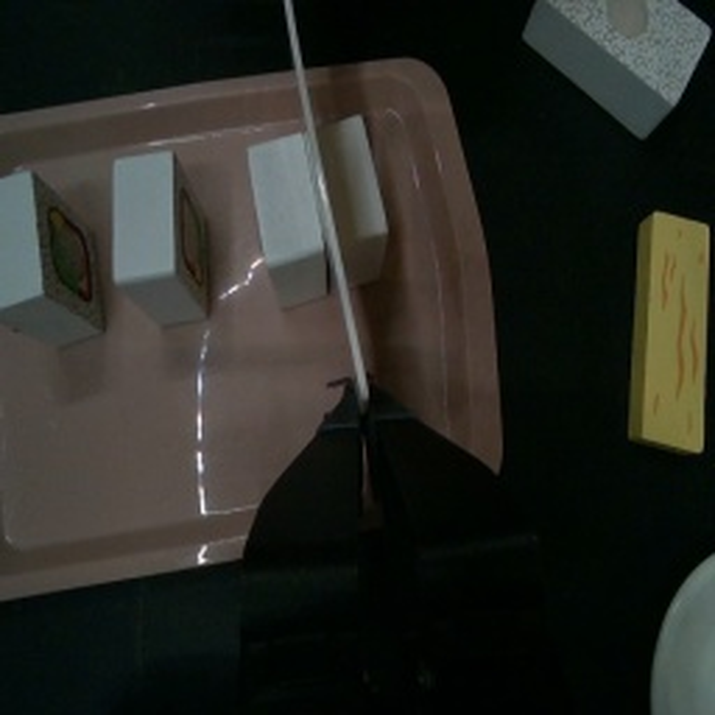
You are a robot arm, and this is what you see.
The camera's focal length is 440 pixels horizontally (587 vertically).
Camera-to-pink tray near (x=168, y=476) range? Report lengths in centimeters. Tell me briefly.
15.7 cm or so.
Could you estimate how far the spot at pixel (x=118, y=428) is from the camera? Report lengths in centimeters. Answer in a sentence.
The spot at pixel (x=118, y=428) sits about 15.9 cm away.
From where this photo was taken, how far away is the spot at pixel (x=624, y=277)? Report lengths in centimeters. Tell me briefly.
Around 18.0 cm.
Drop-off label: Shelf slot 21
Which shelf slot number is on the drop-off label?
The label says shelf slot 21.
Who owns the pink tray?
I can't tell who owns the tray from this photo.
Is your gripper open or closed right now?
My gripper looks closed, with its dark fingers together around a thin, pale rod.
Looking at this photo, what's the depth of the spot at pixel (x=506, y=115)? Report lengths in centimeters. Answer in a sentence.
The spot at pixel (x=506, y=115) sits about 18.9 cm away.
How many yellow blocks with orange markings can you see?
I can see one yellow block with orange markings.
